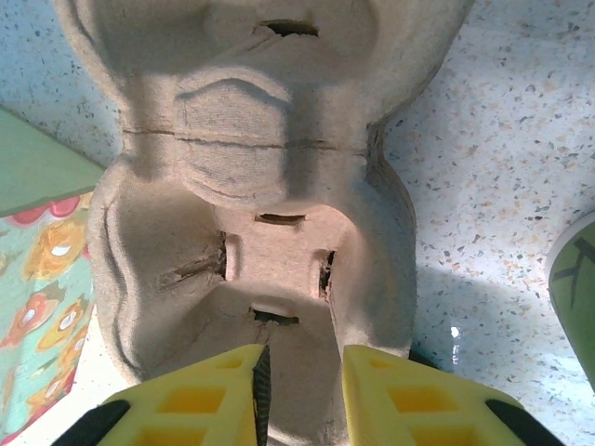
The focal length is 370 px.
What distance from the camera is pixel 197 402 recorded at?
70 mm

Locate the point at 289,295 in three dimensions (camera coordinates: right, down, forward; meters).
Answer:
(-0.004, 0.029, 0.155)

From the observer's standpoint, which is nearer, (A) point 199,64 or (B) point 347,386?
(B) point 347,386

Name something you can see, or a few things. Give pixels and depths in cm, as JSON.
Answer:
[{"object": "carrier", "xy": [269, 167], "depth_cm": 9.3}]

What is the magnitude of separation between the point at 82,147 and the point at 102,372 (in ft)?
0.582

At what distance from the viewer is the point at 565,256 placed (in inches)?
5.86

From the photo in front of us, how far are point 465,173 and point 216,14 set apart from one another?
4.95 inches

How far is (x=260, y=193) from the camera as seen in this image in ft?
0.322

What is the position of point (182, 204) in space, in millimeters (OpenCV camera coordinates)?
(-42, -8, 131)

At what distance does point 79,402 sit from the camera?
0.307m

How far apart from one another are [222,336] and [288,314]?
1.15 inches

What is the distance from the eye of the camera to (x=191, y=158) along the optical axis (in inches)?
3.85

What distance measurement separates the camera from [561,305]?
14.2 centimetres

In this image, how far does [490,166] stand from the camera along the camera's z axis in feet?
0.547

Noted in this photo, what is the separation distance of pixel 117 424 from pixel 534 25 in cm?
19.0

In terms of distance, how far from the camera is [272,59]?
98 millimetres

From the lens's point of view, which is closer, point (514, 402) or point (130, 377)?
point (514, 402)

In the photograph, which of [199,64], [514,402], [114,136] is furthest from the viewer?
[114,136]
